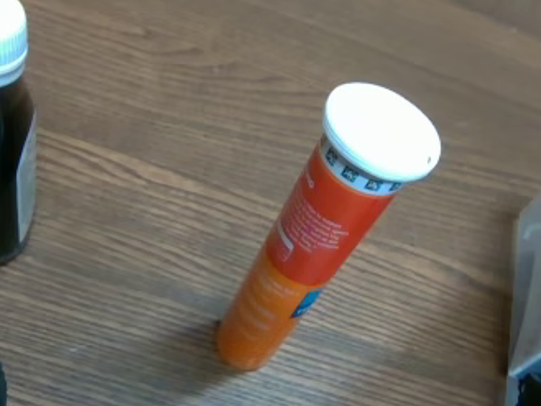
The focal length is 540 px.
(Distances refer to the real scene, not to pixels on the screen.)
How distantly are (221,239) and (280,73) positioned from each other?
6.35 inches

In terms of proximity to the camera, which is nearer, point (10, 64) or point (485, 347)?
point (10, 64)

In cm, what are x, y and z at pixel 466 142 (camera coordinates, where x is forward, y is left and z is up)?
(40.8, -14.8, 4.6)

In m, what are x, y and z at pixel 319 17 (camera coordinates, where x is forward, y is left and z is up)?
(0.459, -0.042, 0.159)

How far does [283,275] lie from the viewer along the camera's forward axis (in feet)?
0.578

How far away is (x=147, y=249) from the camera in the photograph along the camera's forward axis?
25.6 centimetres

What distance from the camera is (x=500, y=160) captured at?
16.08 inches

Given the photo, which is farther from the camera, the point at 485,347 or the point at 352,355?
the point at 485,347

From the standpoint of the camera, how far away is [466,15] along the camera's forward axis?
0.562 m

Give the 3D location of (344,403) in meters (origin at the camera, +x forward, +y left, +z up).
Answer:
(0.239, -0.033, -0.090)

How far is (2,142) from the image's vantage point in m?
0.180

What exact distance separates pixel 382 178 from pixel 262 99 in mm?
234

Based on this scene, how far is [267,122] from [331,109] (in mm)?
206

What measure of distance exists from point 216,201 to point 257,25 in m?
0.188

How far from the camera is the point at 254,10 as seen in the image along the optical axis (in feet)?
1.408

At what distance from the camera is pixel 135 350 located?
22.2 cm

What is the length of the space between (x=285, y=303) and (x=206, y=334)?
6.6 cm

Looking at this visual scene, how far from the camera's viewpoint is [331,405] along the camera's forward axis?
0.236m

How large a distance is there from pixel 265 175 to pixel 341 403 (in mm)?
135

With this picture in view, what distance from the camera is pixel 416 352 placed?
0.882ft

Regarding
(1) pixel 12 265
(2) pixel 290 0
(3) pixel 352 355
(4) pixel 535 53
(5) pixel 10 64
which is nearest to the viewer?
(5) pixel 10 64

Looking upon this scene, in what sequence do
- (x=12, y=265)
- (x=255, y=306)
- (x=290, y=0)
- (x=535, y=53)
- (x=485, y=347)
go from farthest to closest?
(x=535, y=53) → (x=290, y=0) → (x=485, y=347) → (x=12, y=265) → (x=255, y=306)

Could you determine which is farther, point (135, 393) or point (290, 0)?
point (290, 0)
